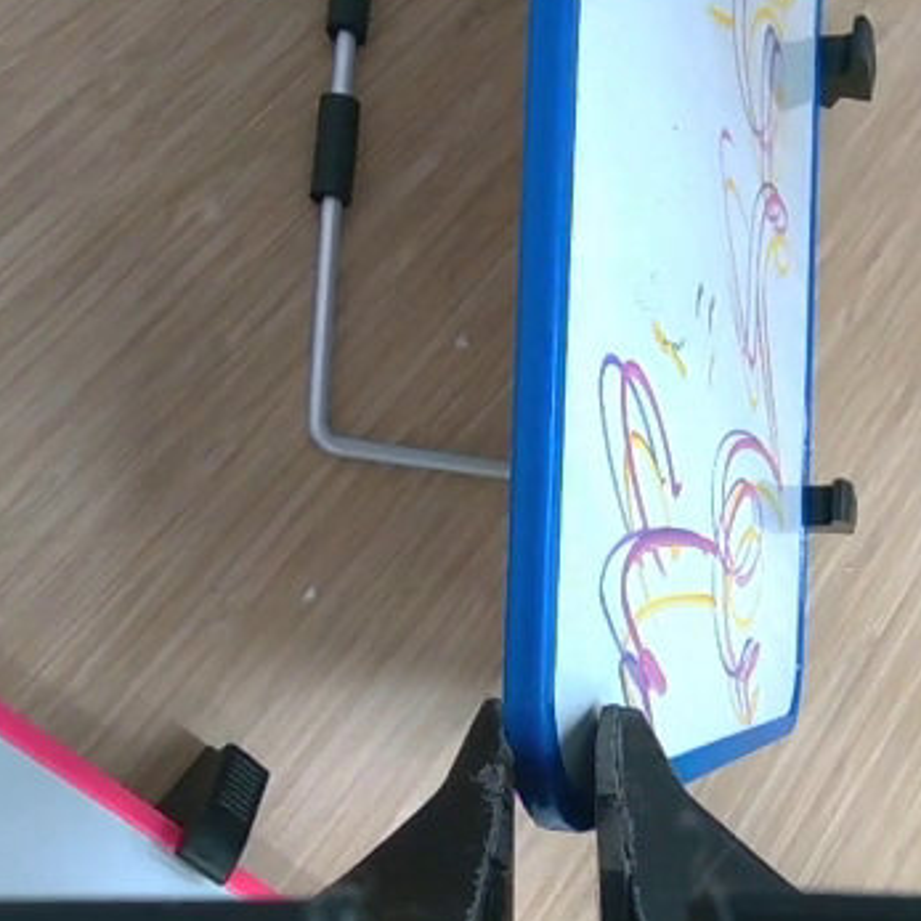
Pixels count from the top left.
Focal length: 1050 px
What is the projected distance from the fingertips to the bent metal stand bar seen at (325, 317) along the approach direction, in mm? Depth-wise, along the approach, the bent metal stand bar seen at (325, 317) lies in front of the fingers by 145 mm.
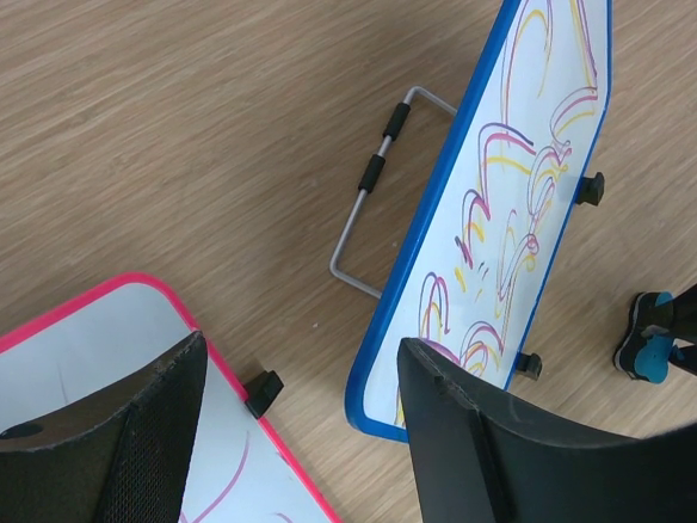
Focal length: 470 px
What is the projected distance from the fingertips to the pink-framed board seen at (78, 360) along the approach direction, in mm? Depth-wise, along the approach, the pink-framed board seen at (78, 360) lies in front of the fingers by 33 mm.
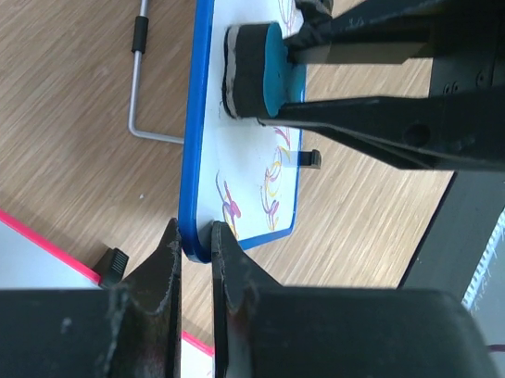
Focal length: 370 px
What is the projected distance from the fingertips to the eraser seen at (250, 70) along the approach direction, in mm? Depth-wise, along the approach, the eraser seen at (250, 70) lies in front of the fingers by 43 mm.
